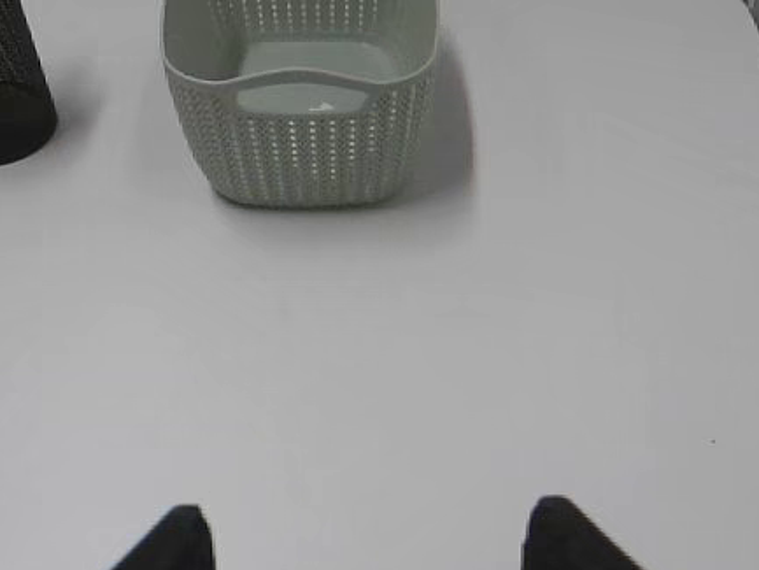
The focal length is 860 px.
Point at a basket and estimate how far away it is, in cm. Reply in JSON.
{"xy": [291, 79], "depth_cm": 43.8}
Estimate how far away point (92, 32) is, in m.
0.60
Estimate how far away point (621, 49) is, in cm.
58.8
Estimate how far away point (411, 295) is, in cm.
45.0
